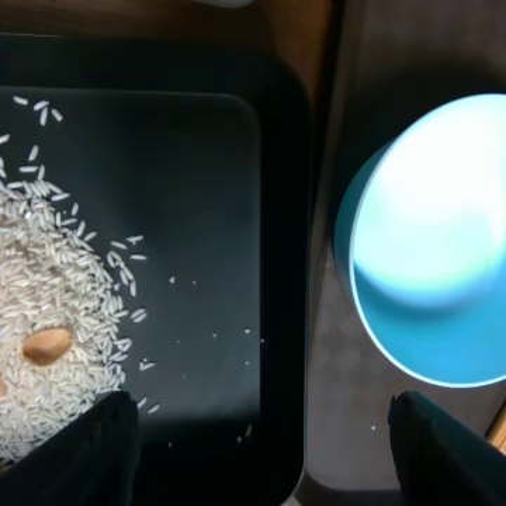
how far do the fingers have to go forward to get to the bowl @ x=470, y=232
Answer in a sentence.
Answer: To be level with the bowl @ x=470, y=232, the gripper must still advance 14.3 cm.
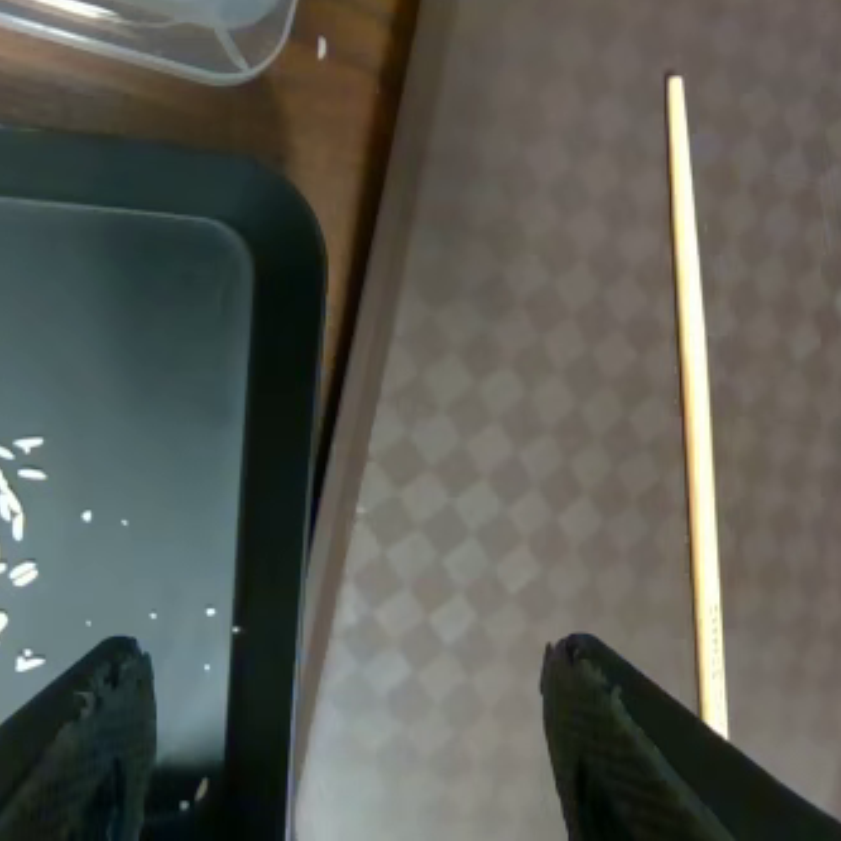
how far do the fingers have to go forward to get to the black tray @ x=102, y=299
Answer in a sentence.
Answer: To be level with the black tray @ x=102, y=299, the gripper must still advance 13.0 cm.
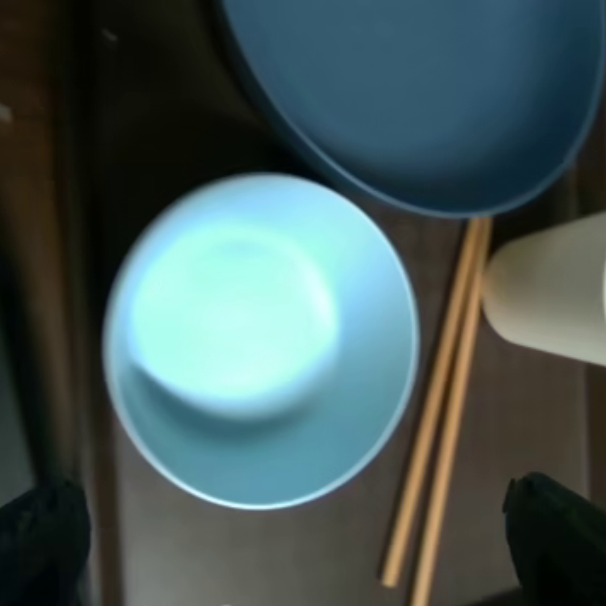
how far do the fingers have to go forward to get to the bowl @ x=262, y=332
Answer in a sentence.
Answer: To be level with the bowl @ x=262, y=332, the gripper must still advance 14.3 cm.
